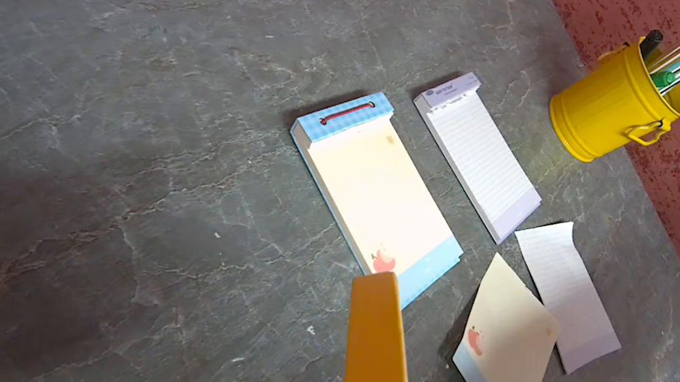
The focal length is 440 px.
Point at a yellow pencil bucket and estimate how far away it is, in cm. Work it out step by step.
Pixel: (615, 109)
Edges: (588, 75), (647, 145)
Apparent size = √((647 − 588)² + (145 − 75)²) = 92 px
Real size ≈ 10.0 cm
Depth = focal length × real size / apparent size = 440 × 10.0 / 92 = 47.8 cm
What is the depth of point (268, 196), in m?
0.296
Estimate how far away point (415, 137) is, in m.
0.400
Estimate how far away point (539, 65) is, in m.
0.587
